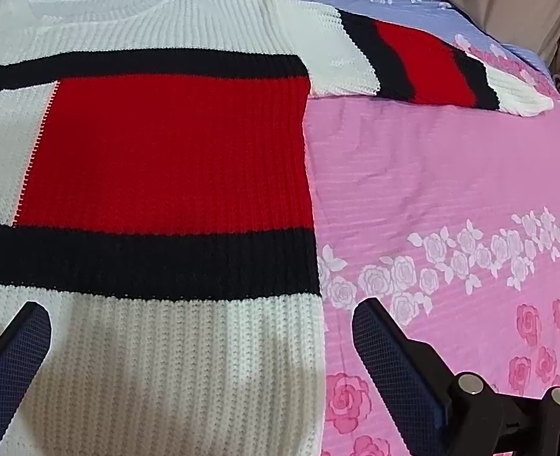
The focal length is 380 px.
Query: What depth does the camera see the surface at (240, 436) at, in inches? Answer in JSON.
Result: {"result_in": 7.1}
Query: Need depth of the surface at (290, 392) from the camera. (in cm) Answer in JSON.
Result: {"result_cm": 19.7}
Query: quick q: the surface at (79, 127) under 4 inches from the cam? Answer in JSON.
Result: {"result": false}
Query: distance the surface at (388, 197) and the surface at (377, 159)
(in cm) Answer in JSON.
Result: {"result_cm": 4.0}
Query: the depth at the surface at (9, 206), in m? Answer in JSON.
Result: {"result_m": 0.209}
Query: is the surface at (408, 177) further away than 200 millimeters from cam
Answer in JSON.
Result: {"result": true}
